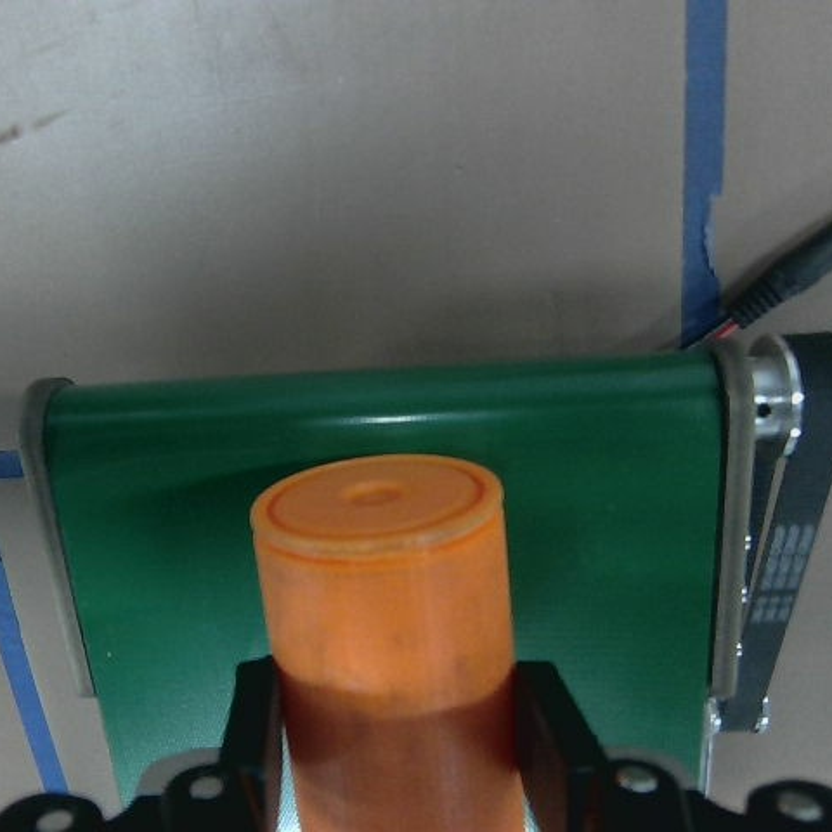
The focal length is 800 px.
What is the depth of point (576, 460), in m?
0.173
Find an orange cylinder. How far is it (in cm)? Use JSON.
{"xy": [383, 562], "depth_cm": 13.0}
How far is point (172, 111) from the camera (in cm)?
22.7
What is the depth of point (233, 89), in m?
0.223
